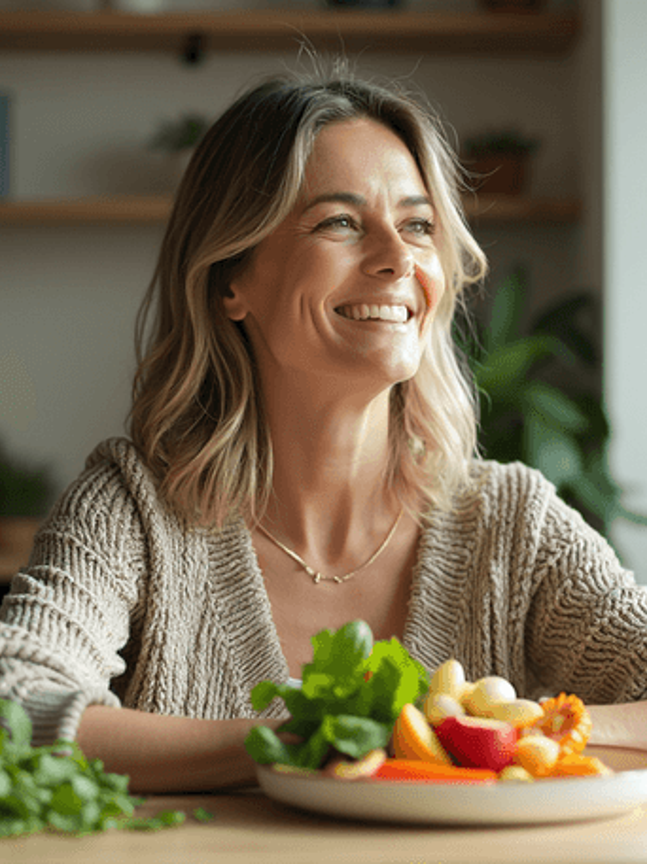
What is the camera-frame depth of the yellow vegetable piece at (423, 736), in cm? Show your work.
Edges: (412, 704), (412, 760)
Physical span across the view ~ 3.9 cm
Apparent span = 760 - 704 = 56 px
Focal length ~ 1340 px
Depth = focal length * physical span / apparent span = 1340 * 3.9 / 56 = 93.3 cm
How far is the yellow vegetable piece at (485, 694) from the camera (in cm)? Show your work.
Edges: (461, 697), (517, 697)
Physical span across the view ~ 4.1 cm
Apparent span = 517 - 461 = 56 px
Depth = focal length * physical span / apparent span = 1340 * 4.1 / 56 = 98.1 cm
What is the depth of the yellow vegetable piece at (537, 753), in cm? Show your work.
Edges: (513, 756), (559, 756)
Physical span across the view ~ 3.3 cm
Apparent span = 559 - 513 = 46 px
Depth = focal length * physical span / apparent span = 1340 * 3.3 / 46 = 96.1 cm
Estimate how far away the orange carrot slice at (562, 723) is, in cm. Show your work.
Edges: (564, 693), (565, 753)
Physical span across the view ~ 4.5 cm
Apparent span = sqrt((565 - 564)**2 + (753 - 693)**2) = 60 px
Depth = focal length * physical span / apparent span = 1340 * 4.5 / 60 = 100.5 cm
